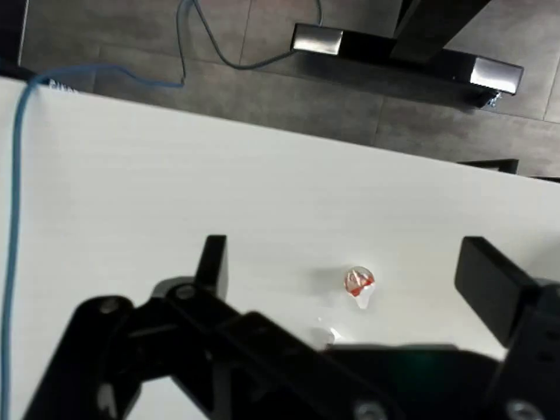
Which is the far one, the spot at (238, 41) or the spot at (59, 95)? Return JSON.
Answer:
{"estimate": "spot at (238, 41)"}
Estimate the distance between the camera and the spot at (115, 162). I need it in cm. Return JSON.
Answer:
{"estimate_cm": 51.4}
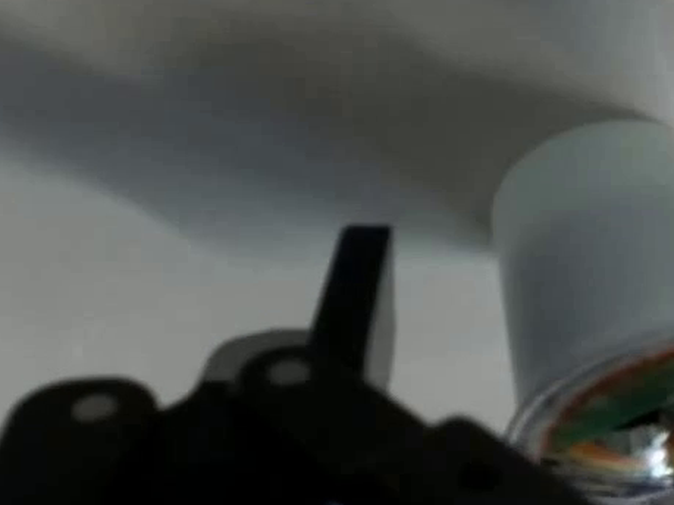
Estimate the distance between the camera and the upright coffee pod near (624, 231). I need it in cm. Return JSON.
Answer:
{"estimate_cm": 14.3}
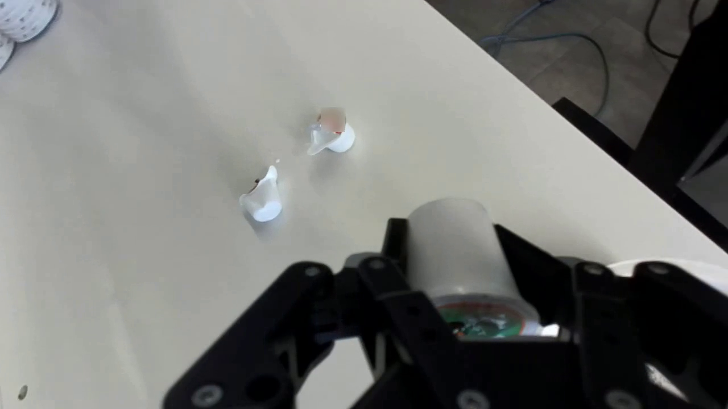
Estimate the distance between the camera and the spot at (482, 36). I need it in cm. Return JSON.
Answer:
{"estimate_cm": 140.5}
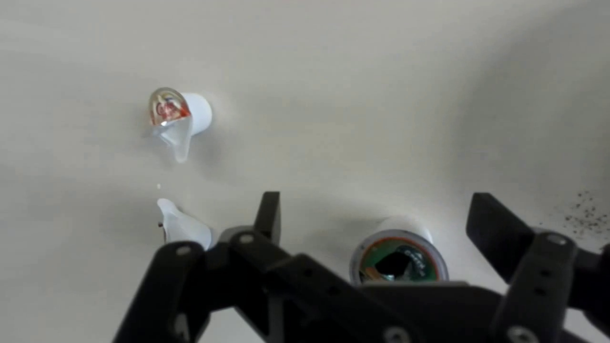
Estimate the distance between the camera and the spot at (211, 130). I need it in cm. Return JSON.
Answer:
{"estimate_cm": 24.8}
